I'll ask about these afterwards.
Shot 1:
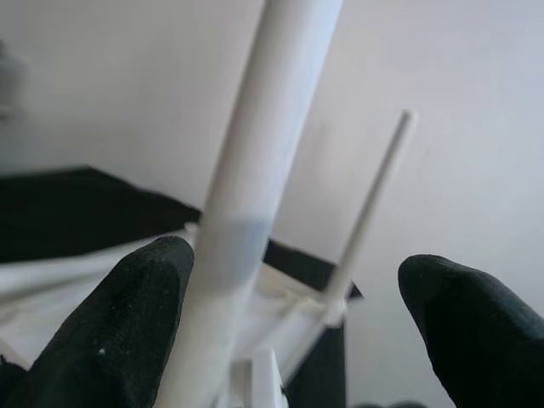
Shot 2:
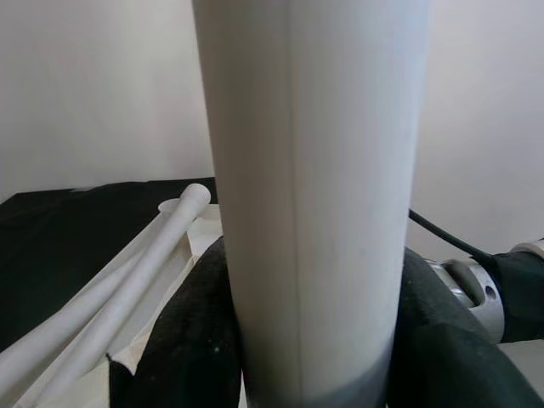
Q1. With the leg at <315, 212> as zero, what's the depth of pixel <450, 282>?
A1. 16.5 centimetres.

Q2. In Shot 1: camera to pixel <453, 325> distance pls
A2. 7.7 centimetres.

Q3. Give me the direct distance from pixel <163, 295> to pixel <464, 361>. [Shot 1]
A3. 6.6 centimetres.

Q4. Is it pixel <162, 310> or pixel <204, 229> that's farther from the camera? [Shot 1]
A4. Pixel <204, 229>.

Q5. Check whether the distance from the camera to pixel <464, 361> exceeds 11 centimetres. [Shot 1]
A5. Nope.

